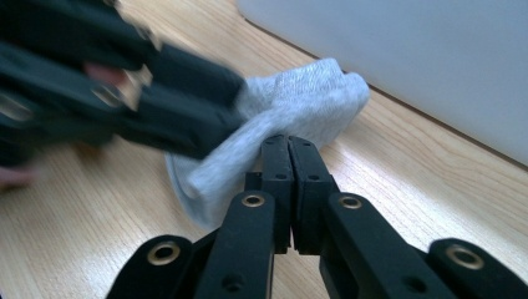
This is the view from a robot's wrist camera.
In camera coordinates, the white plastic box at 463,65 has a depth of 4.7 inches.
